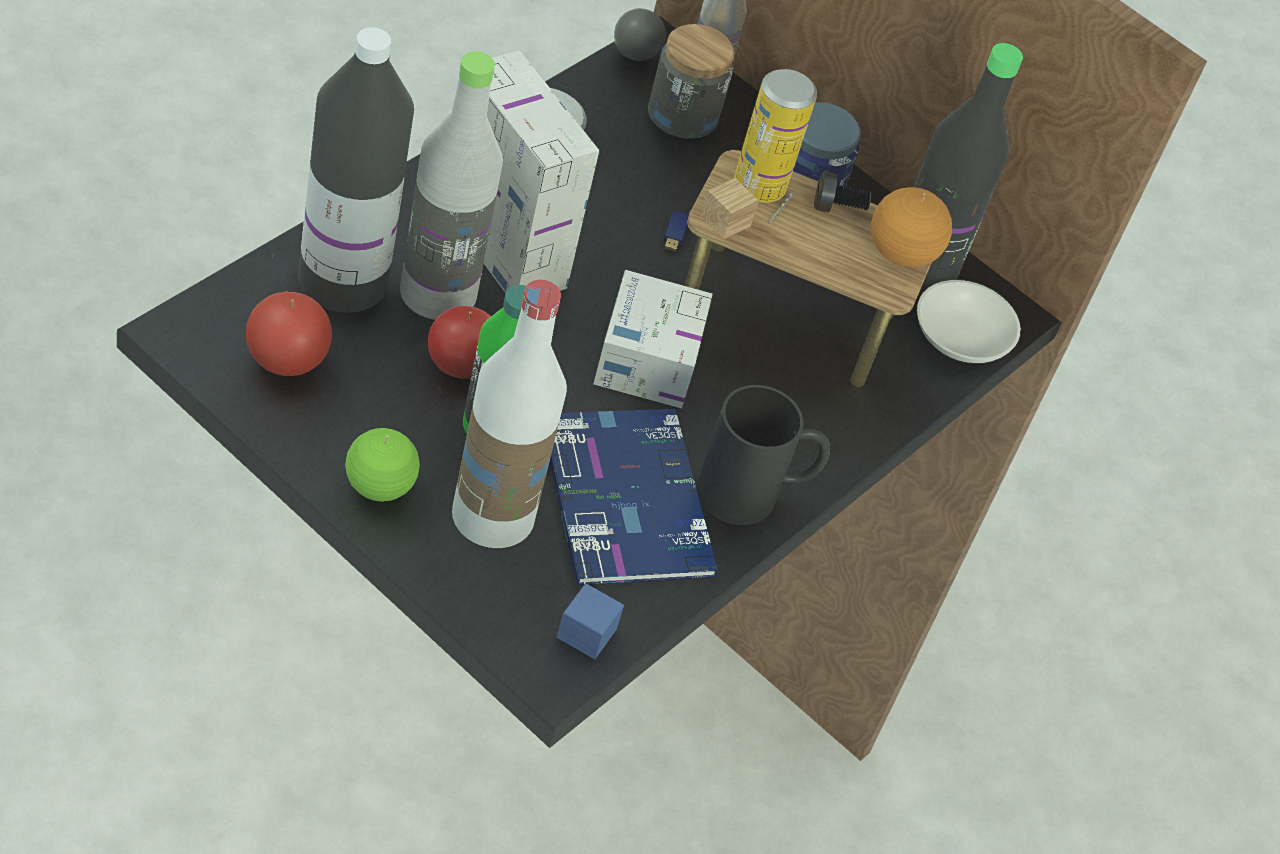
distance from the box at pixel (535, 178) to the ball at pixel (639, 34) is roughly 0.41 metres
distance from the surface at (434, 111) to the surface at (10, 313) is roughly 0.78 metres
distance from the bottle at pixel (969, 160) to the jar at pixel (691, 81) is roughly 0.33 metres
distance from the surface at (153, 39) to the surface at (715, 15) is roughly 1.51 metres
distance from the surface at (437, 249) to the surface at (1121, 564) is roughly 1.52 metres
